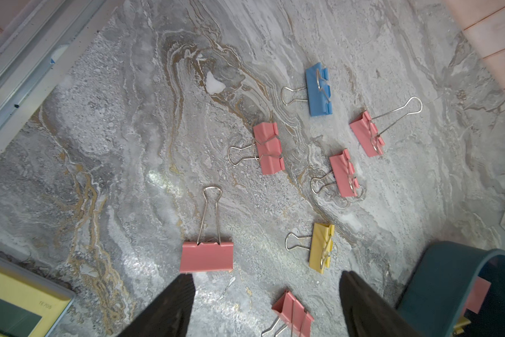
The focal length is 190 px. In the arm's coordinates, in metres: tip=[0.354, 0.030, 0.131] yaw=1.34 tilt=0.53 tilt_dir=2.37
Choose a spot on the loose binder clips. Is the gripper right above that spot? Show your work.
Loose binder clips: pixel (269, 148)
Spot straight below the gripper: (235, 218)
Offset right in the picture ≈ 0.033 m
Offset up in the picture ≈ 0.070 m
Picture right, in the arm's axes = (cos(yaw), sin(yaw)) = (cos(1.34), sin(1.34)) = (0.229, 0.973)
Picture up, in the arm's axes = (-sin(yaw), cos(yaw)) = (-0.973, 0.229)
Move = offset right × picture right + offset up × picture up = 0.033 × (0.229, 0.973) + 0.070 × (-0.973, 0.229) = (-0.061, 0.048) m
Target = tip + move = (0.354, 0.030) + (-0.061, 0.048) = (0.293, 0.078) m
Length of the move = √((-0.061)² + 0.048²) = 0.078 m
Lined up (within 0.02 m)? 0.078 ≥ 0.02, so no
